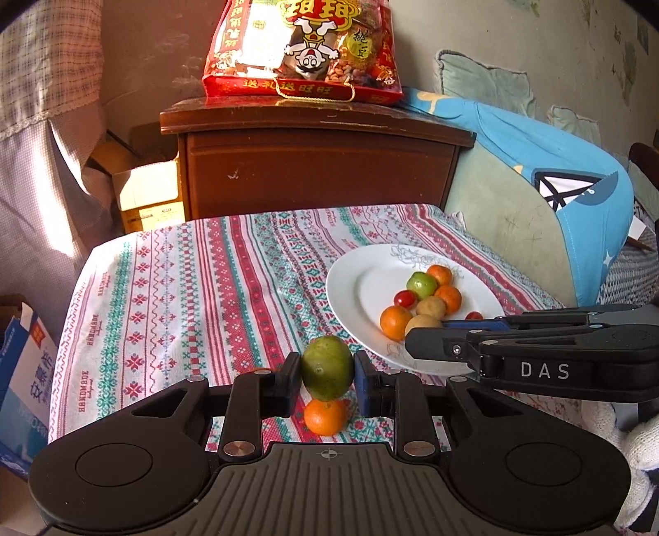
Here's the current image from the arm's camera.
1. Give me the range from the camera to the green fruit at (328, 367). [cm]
about 13.5 centimeters
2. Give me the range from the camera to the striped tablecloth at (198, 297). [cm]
about 29.7 centimeters
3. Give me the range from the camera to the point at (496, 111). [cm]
about 40.4 centimeters
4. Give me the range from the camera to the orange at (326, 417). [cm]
about 19.2 centimeters
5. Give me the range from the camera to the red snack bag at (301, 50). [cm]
about 45.1 centimeters
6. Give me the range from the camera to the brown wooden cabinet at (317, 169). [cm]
about 42.6 centimeters
